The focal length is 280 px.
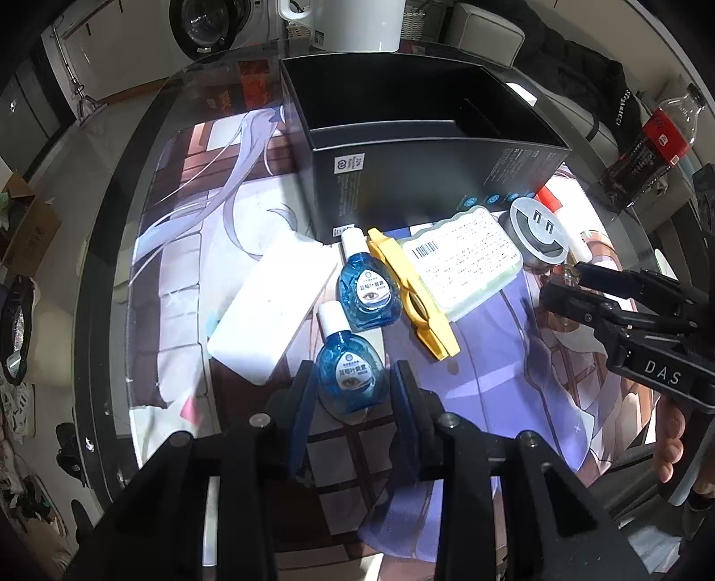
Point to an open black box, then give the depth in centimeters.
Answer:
[428, 178], 12.9 centimeters

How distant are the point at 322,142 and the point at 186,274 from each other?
141 millimetres

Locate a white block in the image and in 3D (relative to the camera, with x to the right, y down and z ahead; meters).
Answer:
[272,304], at (-0.044, 0.004, 0.141)

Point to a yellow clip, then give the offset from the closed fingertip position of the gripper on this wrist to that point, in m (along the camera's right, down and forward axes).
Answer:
(413, 291), offset (0.028, -0.038, 0.002)

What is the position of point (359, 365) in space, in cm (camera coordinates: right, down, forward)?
(0.2, 3.0, 11.6)

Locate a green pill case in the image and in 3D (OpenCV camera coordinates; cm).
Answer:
[464,264], at (6.2, -1.9, 14.7)

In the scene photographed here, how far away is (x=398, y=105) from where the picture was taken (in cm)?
18.9

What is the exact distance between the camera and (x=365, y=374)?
0.378ft

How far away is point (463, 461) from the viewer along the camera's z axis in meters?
0.060

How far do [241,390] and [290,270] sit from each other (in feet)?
0.234

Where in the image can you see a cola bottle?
(647, 148)

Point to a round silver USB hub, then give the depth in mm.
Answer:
(539, 230), 164 mm

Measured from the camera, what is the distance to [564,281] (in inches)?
5.46

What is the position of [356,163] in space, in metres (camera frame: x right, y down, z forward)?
(0.000, -0.056, 0.106)

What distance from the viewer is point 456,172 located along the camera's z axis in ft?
0.423

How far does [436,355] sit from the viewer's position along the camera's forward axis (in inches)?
5.50

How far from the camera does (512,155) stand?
0.405 ft

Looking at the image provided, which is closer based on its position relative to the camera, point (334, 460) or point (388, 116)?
point (334, 460)

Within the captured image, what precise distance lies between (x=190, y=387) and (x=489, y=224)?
20.8 centimetres

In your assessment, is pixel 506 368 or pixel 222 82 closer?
pixel 506 368

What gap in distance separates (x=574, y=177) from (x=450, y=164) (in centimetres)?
25.3

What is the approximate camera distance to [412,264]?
143 millimetres

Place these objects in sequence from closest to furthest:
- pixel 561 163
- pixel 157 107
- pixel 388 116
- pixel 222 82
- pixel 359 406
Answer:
1. pixel 359 406
2. pixel 561 163
3. pixel 388 116
4. pixel 157 107
5. pixel 222 82
